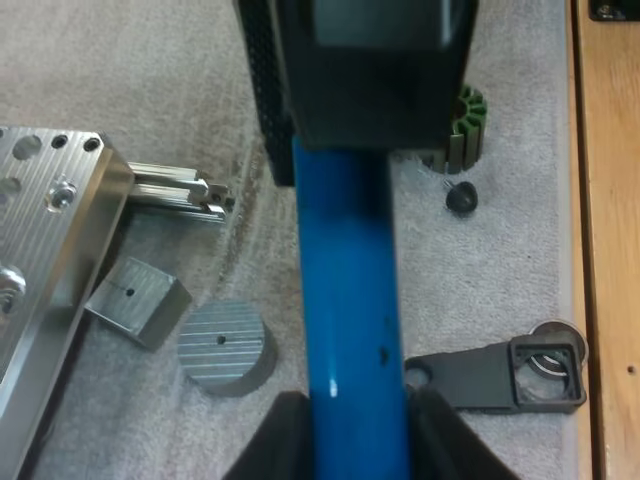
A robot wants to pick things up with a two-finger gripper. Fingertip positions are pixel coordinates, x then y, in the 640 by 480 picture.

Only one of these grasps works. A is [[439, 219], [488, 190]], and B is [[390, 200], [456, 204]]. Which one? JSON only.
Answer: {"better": "A", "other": "finger_hits_object"}

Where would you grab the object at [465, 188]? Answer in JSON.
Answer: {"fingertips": [[427, 201], [495, 207]]}

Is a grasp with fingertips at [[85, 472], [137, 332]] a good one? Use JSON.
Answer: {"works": false, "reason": "finger_hits_object"}

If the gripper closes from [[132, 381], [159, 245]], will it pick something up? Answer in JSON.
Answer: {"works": true}

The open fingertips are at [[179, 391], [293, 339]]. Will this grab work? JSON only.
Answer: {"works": true}

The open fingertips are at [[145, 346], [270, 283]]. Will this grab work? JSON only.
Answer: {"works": false, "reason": "slips"}

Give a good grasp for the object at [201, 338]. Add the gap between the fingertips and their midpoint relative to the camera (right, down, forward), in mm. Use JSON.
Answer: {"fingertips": [[184, 398], [278, 308]], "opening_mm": 71, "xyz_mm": [-57, 58, 348]}

